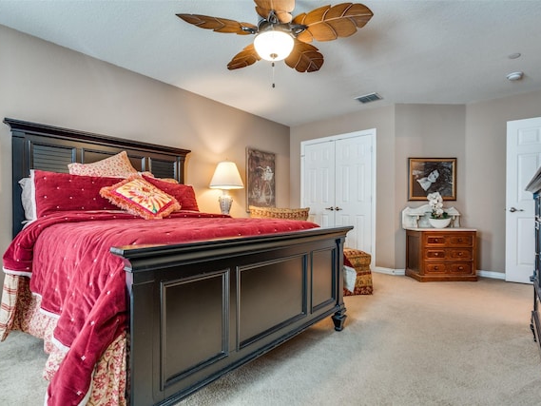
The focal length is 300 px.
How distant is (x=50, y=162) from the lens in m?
2.70

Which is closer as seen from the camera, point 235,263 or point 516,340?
point 235,263

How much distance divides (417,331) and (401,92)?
2.98 m

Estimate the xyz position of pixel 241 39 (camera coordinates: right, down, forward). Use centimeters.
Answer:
(-26, -147, 273)

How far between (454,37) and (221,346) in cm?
307

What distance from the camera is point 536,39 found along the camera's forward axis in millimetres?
2638

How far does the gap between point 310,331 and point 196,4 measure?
2.60 m

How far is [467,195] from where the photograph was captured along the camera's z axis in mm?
4268

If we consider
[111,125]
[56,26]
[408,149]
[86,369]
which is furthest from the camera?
[408,149]

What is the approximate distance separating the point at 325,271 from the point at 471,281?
2.73 metres

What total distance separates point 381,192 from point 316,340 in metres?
2.94

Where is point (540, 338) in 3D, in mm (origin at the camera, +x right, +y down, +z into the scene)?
(1614, 812, 1779)

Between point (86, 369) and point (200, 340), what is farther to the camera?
point (200, 340)

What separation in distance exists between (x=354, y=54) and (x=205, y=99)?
6.79 ft

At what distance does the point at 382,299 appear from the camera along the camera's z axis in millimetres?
3087

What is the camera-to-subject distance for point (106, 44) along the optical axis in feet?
9.18

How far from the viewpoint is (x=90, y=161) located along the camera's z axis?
296 centimetres

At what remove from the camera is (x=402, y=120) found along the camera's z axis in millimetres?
4355

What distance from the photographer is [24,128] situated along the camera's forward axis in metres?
2.54

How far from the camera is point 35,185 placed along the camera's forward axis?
232 centimetres

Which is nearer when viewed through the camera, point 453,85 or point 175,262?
point 175,262

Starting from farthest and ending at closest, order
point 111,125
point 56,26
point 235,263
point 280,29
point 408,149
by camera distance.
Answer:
point 408,149, point 111,125, point 56,26, point 280,29, point 235,263

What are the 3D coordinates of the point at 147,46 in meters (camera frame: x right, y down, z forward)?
(-1.14, -1.46, 2.83)
